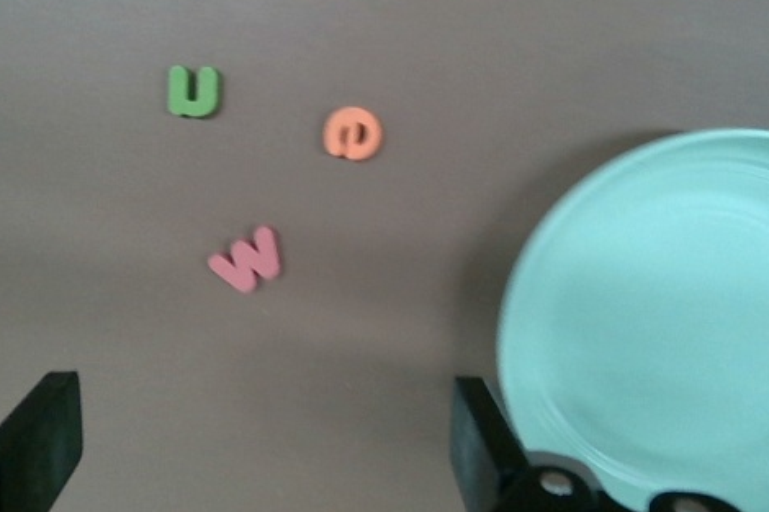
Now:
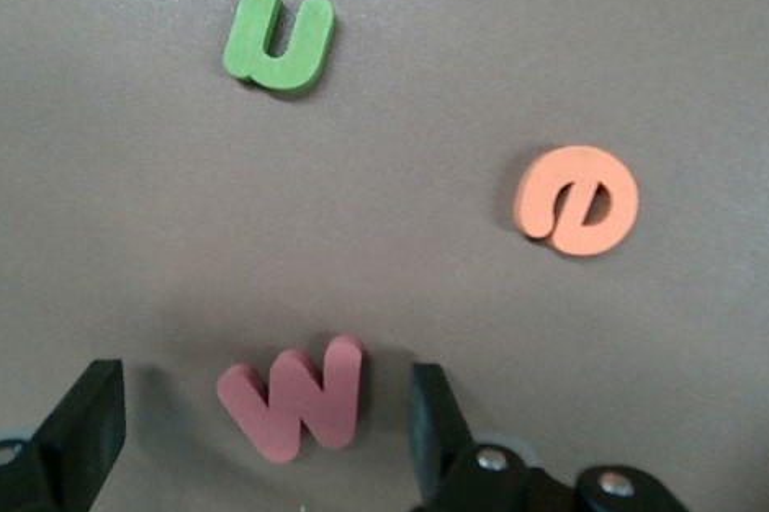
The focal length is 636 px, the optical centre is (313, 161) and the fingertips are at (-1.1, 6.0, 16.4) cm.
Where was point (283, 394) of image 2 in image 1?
[240, 259]
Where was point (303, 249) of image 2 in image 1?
[232, 188]
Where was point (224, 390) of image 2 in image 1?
[213, 264]
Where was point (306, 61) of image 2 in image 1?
[209, 99]
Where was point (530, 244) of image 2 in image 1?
[336, 159]
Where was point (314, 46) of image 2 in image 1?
[211, 91]
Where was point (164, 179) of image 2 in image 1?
[155, 172]
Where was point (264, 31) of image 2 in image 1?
[184, 89]
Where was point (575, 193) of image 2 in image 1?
[349, 130]
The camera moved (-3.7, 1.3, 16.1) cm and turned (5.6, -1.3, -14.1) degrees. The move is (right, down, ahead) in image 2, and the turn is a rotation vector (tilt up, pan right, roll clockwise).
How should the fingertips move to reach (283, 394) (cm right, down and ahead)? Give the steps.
Match in image 1: (240, 259)
Lens distortion: small
Corrected for the turn = (240, 259) rotated by (-5.6, 1.3, 14.1) degrees = (224, 303)
Disparity in y = 303 - 394 = -91 px
Pixels from centre = 303 - 161 = 142 px
Depth = (focal length × move down - pixels from centre × move ahead) / disparity = (636 × 1.3 - 142 × 16.1) / (-91) = (826.8 - 2286.2) / (-91) = -1459.4 / (-91) = 16.0 cm
Right of the camera = (x - centre x) × depth / focal length = (283 - 313) × 16.0 / 636 = -0.8 cm
Down from the camera = (y - centre y) × depth / focal length = (394 - 161) × 16.0 / 636 = 5.9 cm
Offset = (right, down, depth) - fingertips = (-0.8, 5.9, 16.0) - (-1.1, 6.0, 16.4) = (0.3, -0.1, -0.4) cm
Would the fingertips close on that exact spot? yes
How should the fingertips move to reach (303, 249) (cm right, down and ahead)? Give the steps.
Match in image 1: (232, 188)
Lens distortion: small
Corrected for the turn = (232, 188) rotated by (-5.6, 1.3, 14.1) degrees = (234, 231)
Disparity in x = 234 - 303 = -69 px
Pixels from centre = 234 - 313 = -79 px
Depth = (focal length × move right - pixels from centre × move ahead) / disparity = (636 × (-3.7) - (-79) × 16.1) / (-69) = (-2353.2 - (-1271.9)) / (-69) = -1081.3 / (-69) = 15.7 cm
Right of the camera = (x - centre x) × depth / focal length = (303 - 313) × 15.7 / 636 = -0.2 cm
Down from the camera = (y - centre y) × depth / focal length = (249 - 161) × 15.7 / 636 = 2.2 cm
Offset = (right, down, depth) - fingertips = (-0.2, 2.2, 15.7) - (-1.1, 6.0, 16.4) = (0.9, -3.8, -0.7) cm
Would the fingertips close on that exact spot? no
